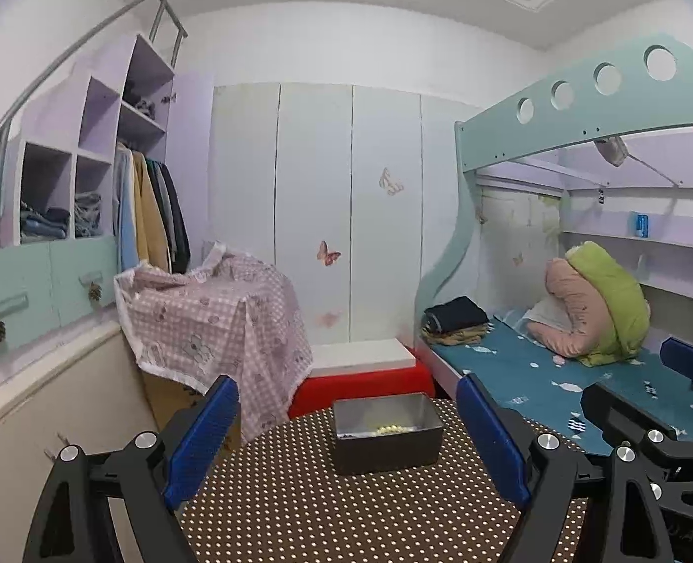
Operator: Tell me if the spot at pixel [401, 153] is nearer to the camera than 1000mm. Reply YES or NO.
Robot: NO
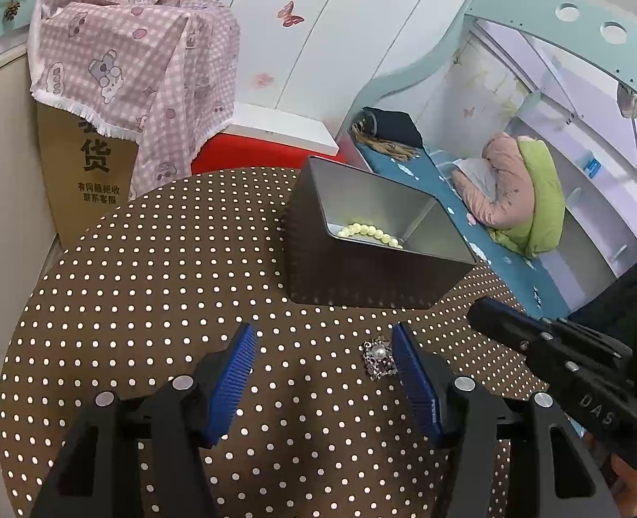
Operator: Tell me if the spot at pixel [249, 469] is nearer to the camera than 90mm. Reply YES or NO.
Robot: NO
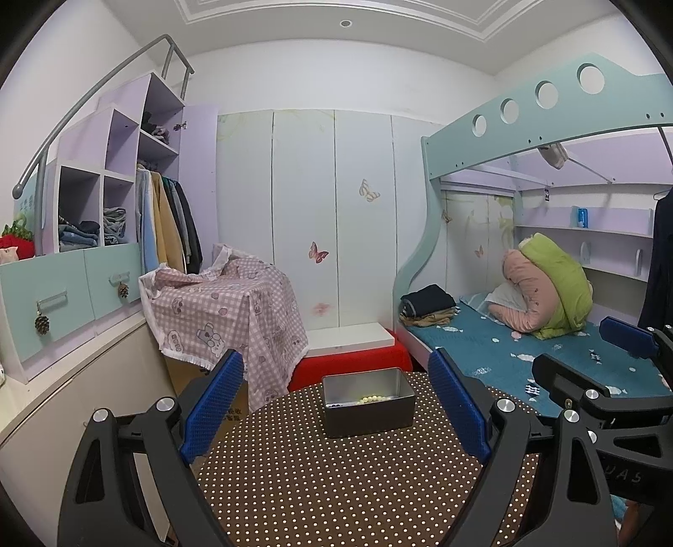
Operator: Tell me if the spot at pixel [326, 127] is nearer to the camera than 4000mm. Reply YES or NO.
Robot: YES
